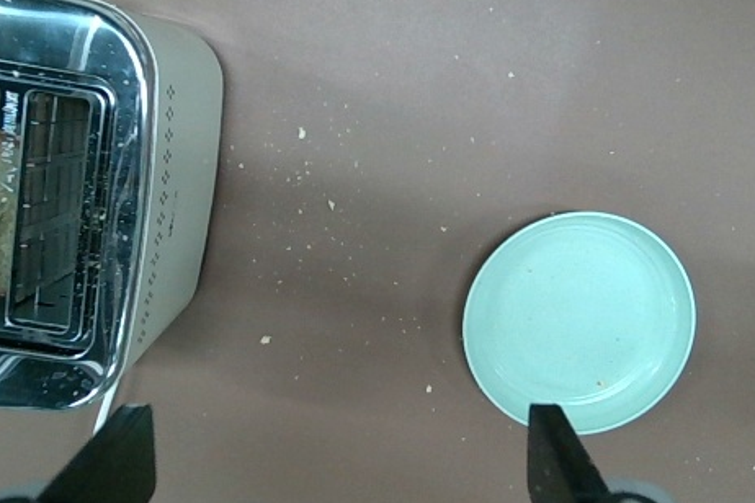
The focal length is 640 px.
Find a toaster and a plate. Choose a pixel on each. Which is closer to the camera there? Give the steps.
Toaster: pixel (103, 93), depth ≈ 34.9 cm
Plate: pixel (579, 309), depth ≈ 55.2 cm
Depths: 34.9 < 55.2
Answer: toaster
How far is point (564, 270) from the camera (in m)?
0.546
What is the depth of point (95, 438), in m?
0.131
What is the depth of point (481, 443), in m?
0.574
